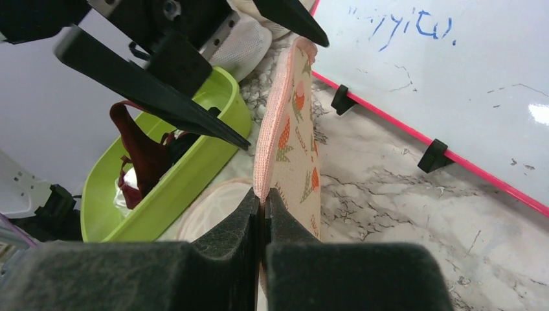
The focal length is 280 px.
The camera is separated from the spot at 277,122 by 13 cm.
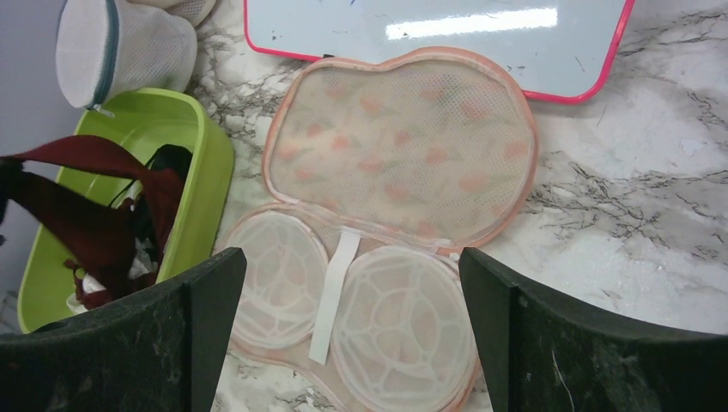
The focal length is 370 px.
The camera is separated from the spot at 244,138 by 50 cm.
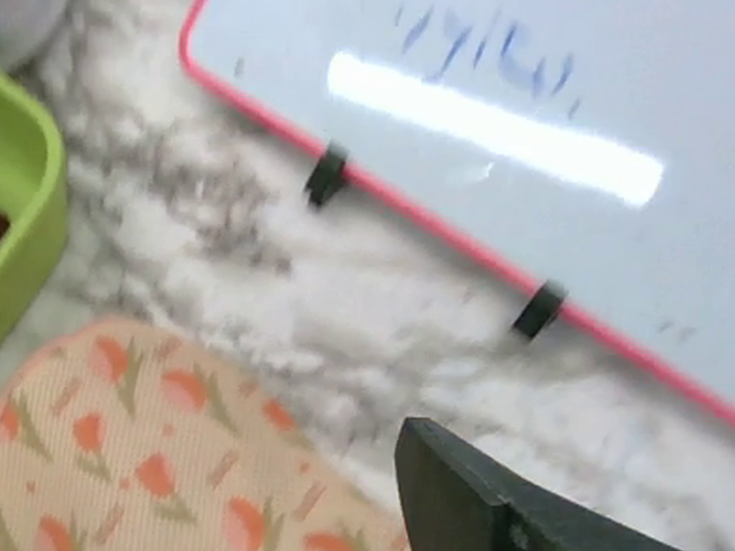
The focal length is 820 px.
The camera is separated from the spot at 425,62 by 48 cm.
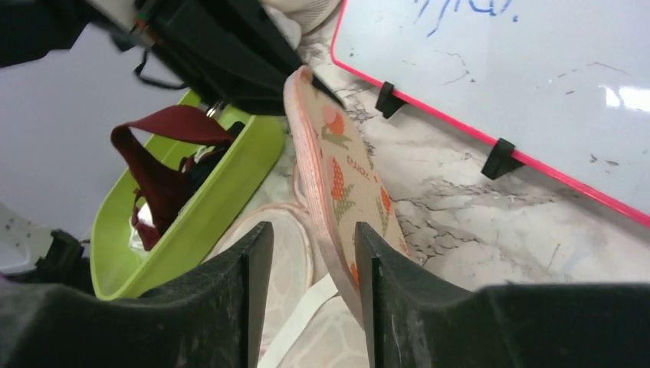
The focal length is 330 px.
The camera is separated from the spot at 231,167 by 41 cm.
